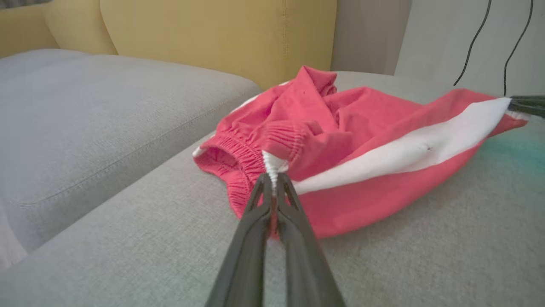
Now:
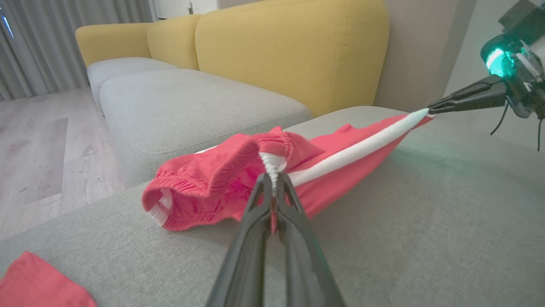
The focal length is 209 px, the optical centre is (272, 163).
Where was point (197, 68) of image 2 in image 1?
[114, 51]
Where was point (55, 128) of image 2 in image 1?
out of view
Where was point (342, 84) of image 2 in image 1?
[292, 47]
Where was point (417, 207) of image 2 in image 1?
[452, 254]
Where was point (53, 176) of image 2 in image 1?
out of view
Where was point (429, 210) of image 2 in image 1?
[470, 255]
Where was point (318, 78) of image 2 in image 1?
[262, 43]
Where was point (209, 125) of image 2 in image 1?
[117, 137]
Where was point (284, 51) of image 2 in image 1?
[212, 13]
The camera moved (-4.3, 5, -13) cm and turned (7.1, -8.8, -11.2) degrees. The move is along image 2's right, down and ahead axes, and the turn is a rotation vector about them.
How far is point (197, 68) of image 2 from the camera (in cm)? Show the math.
In image 1: (114, 51)
Lens distortion: too large to triangulate
Depth: about 142.9 cm
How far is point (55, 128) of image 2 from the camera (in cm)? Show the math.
In image 1: out of view, so can't triangulate
Depth: about 140.8 cm
